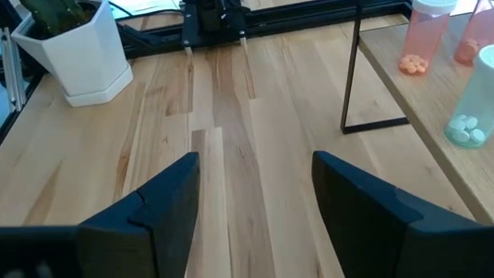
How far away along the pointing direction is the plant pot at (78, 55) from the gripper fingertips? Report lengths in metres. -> The plant pot at (78, 55): 0.347m.
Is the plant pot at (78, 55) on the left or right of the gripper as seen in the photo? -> Should be left.
